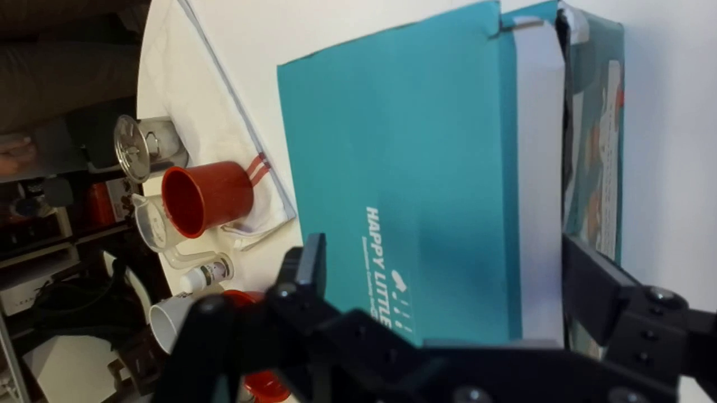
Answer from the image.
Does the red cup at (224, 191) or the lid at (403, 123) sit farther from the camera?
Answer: red cup
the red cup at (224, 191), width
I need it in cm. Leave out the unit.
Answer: 7.9
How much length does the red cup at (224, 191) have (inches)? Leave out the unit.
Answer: 4.7
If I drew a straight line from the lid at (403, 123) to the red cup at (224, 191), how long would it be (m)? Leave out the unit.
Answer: 0.382
